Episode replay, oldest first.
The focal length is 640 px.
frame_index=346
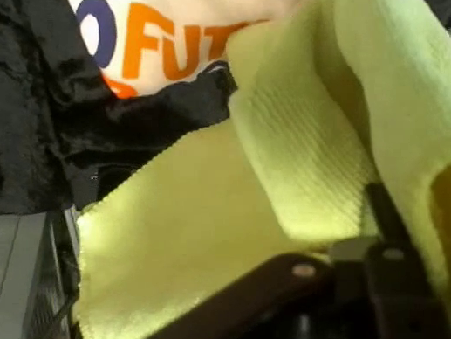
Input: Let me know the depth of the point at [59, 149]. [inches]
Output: 17.1 inches.
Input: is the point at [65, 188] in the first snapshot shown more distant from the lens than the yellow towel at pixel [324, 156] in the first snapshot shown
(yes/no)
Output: Yes.
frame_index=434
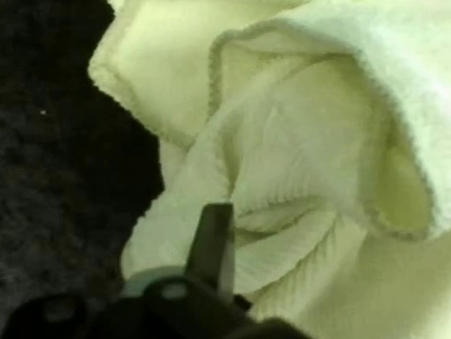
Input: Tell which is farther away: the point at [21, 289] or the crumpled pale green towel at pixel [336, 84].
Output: The point at [21, 289].
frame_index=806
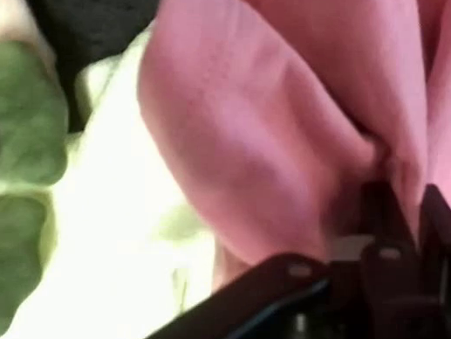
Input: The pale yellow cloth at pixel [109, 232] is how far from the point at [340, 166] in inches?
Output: 6.9 inches.
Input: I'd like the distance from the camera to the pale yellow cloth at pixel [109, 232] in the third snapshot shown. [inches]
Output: 12.3 inches.
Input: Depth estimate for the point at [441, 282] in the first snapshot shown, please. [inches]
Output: 4.8 inches.
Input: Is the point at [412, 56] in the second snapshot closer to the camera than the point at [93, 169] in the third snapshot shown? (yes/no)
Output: Yes.
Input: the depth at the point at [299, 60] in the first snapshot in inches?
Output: 6.8 inches.
